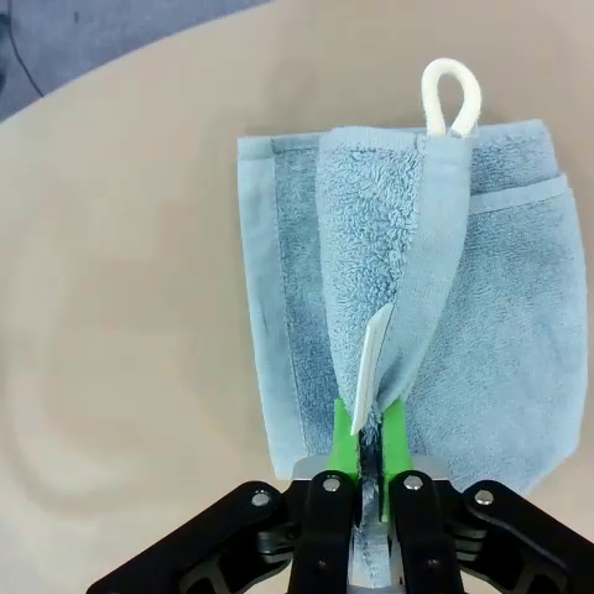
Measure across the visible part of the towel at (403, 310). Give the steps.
Actual size ≈ 16.1 cm
Endpoints: (250, 316), (585, 304)
Size in the image = √((585 - 250)² + (316 - 304)²) = 335 px
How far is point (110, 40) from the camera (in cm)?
97.6
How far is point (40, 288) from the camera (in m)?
0.230
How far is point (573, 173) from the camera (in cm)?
20.7
